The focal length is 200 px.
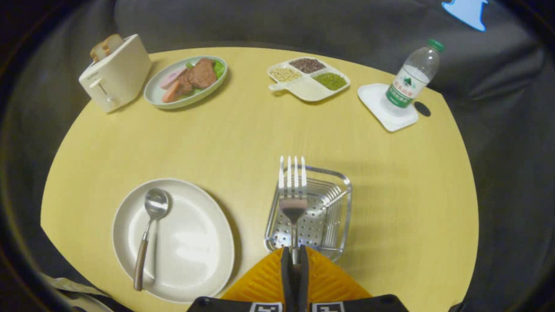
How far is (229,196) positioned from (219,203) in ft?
0.07

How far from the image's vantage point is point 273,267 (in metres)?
0.10

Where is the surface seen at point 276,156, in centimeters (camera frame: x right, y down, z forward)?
(-0.1, 0.0, 31.8)

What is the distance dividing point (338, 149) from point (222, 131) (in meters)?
0.21

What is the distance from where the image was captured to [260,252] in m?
0.24

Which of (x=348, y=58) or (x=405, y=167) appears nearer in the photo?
(x=405, y=167)

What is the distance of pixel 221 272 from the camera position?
0.686 feet

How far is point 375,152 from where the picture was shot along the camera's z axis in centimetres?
32.5

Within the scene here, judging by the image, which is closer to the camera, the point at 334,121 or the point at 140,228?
the point at 140,228

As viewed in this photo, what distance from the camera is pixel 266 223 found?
10.16 inches

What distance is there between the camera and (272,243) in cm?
23.7

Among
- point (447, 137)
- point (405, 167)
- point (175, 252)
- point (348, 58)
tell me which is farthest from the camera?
point (348, 58)

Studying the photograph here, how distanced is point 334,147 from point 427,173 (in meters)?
0.20

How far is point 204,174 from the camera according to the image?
0.30 m

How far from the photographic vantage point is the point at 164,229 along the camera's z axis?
242 millimetres

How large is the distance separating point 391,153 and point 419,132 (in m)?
0.12

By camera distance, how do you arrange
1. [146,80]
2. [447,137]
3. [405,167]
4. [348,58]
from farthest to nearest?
[348,58] → [146,80] → [447,137] → [405,167]

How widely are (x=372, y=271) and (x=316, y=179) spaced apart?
0.18 meters

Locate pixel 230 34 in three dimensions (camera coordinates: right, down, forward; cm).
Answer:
(-16.8, -47.0, 53.0)

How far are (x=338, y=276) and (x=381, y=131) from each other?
34.3 cm

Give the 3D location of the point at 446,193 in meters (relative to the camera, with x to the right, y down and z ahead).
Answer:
(0.333, 0.077, 0.279)

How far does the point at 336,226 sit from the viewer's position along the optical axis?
24.6cm
